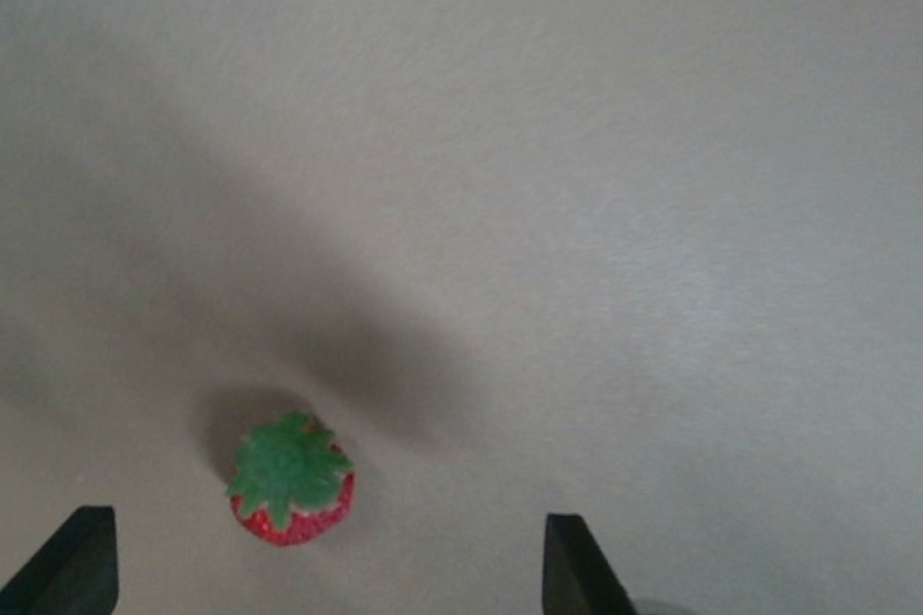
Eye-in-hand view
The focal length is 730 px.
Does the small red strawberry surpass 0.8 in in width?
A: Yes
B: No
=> A
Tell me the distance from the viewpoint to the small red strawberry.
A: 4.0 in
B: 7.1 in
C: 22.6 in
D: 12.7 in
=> B
